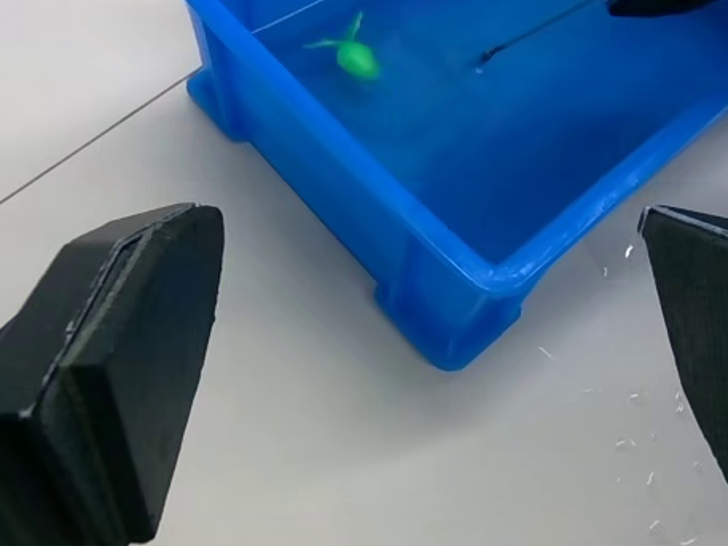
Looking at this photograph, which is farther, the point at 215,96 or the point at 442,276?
the point at 215,96

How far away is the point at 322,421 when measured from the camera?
236 mm

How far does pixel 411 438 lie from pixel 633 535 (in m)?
0.088

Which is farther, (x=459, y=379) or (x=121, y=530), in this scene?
(x=459, y=379)

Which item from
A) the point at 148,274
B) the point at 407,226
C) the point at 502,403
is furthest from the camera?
the point at 502,403

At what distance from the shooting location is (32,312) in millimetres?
63

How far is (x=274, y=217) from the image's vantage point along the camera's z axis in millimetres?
273

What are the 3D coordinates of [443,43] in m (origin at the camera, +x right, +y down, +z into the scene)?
(0.038, -0.112, 0.300)

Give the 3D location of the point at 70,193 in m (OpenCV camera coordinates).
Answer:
(-0.129, -0.035, 0.277)

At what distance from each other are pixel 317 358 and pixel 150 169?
0.118m

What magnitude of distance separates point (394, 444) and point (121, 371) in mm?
185

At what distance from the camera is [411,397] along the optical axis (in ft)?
0.797

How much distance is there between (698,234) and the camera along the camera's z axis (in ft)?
0.267

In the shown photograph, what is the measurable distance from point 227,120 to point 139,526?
226 millimetres

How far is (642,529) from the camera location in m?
0.225

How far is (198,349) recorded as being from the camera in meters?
0.087

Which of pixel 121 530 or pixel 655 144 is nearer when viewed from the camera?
pixel 121 530

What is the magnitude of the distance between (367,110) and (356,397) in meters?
0.128

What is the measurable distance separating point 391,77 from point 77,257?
0.242m

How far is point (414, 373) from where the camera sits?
24.7cm

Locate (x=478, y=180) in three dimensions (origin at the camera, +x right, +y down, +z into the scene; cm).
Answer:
(5.0, -4.1, 27.0)

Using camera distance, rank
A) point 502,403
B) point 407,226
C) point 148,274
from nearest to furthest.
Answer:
point 148,274
point 407,226
point 502,403

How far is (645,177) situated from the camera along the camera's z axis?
0.197 meters
